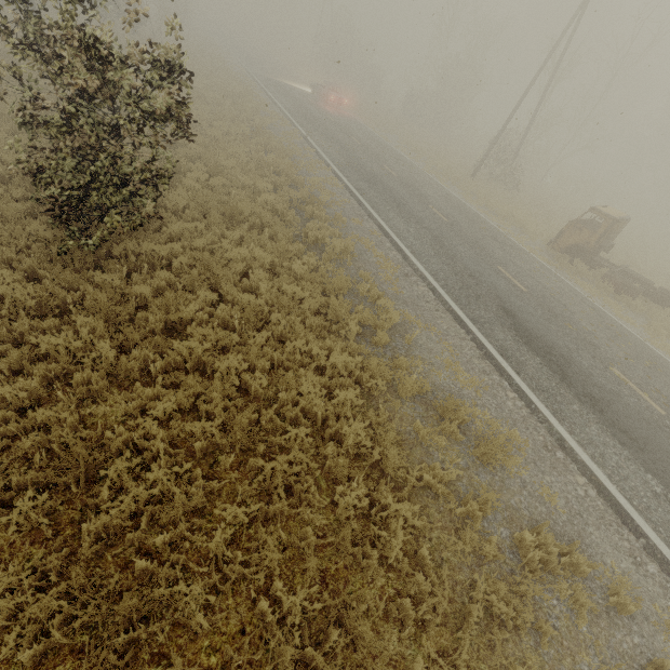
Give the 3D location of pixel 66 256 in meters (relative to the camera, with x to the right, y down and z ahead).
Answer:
(-5.26, -1.54, 6.81)

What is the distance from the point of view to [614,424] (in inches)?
303

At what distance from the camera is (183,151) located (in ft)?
40.2

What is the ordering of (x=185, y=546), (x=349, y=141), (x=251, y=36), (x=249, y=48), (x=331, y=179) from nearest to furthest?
(x=185, y=546) < (x=331, y=179) < (x=349, y=141) < (x=249, y=48) < (x=251, y=36)

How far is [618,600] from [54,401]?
855 centimetres

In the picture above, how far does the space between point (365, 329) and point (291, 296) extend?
6.23ft

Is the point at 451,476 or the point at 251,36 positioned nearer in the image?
the point at 451,476

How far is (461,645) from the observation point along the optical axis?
3.97 m

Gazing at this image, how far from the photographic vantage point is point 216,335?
21.8 feet

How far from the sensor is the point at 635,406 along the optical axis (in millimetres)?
8390

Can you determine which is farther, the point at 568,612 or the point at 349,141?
the point at 349,141

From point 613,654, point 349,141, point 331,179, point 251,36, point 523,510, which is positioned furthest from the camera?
point 251,36

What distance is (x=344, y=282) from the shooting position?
8786 millimetres

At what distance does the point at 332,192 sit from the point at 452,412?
35.5 ft

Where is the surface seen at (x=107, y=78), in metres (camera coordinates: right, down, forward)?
(-3.35, -3.79, 5.08)

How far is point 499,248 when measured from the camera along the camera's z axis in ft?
46.9

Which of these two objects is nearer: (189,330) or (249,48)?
(189,330)

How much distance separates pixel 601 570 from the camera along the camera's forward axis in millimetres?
5332

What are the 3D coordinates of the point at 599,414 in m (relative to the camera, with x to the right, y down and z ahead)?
(6.01, 1.80, 7.83)
